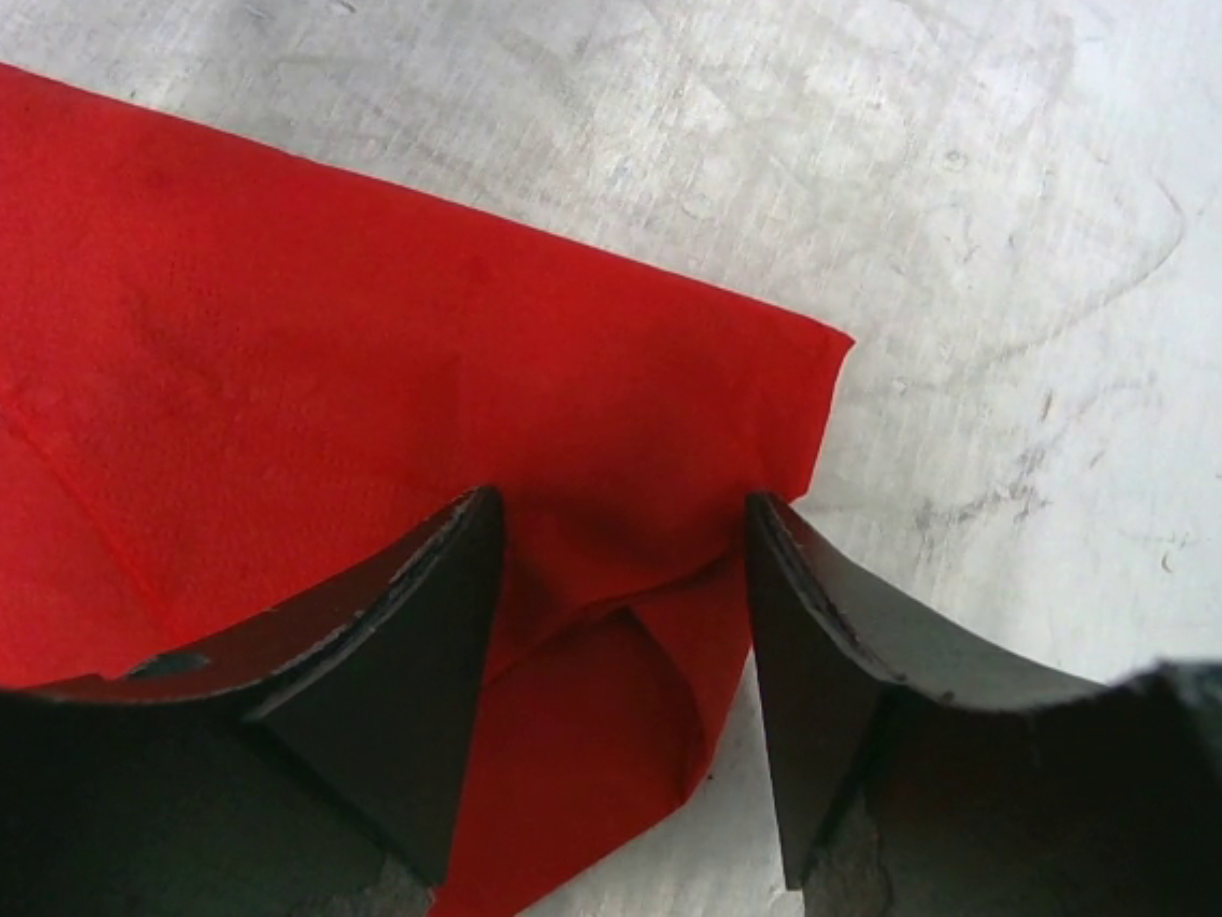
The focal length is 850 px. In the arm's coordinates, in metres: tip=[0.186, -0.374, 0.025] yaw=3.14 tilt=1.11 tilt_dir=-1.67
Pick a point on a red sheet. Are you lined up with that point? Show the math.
Red sheet: pixel (250, 356)
Spot straight below the gripper: (625, 507)
Error right in the image ≈ -0.066 m
Error up in the image ≈ 0.025 m
Image right, in the arm's axes = (cos(yaw), sin(yaw)) = (cos(3.14), sin(3.14)) = (-1.000, 0.002)
Image up, in the arm's axes = (-sin(yaw), cos(yaw)) = (-0.002, -1.000)
Move = error right × image right + error up × image up = -0.066 × (-1.000, 0.002) + 0.025 × (-0.002, -1.000) = (0.066, -0.025) m
Target = tip + move = (0.186, -0.374) + (0.066, -0.025) = (0.252, -0.399) m
Distance to move = √(0.066² + (-0.025)²) = 0.071 m
Lined up (within 0.02 m)? 0.071 ≥ 0.02, so no
